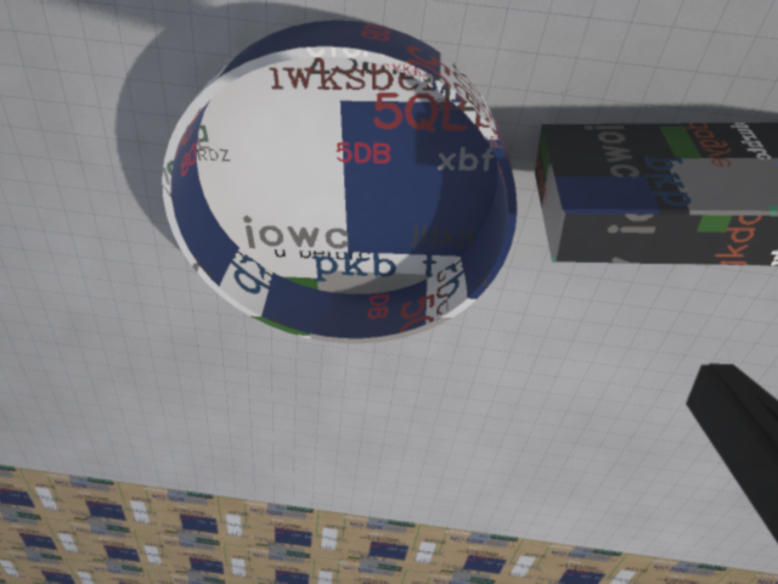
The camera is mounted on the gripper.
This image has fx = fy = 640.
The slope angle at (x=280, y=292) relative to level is 84 deg.
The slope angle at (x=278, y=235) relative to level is 0 deg.
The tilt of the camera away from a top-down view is 42 deg.
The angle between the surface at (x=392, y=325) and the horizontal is 88 deg.
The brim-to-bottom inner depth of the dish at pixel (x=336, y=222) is 0.022 m.
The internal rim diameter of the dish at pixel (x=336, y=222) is 0.101 m.
